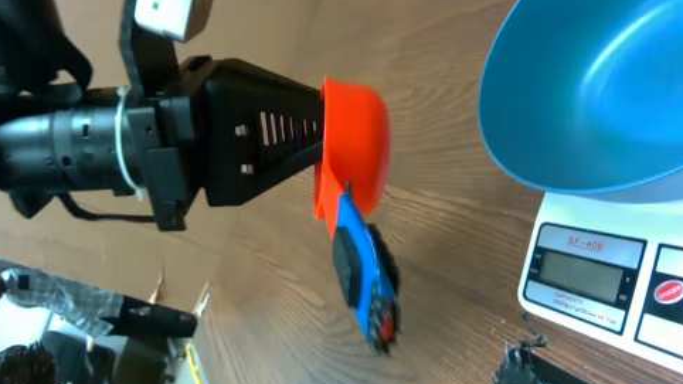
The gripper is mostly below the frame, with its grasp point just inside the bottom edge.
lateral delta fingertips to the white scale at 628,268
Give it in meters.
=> Right 0.201 m.
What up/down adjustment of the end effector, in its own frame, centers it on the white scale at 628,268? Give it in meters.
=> Down 0.072 m.
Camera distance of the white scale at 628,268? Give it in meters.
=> 0.262 m.
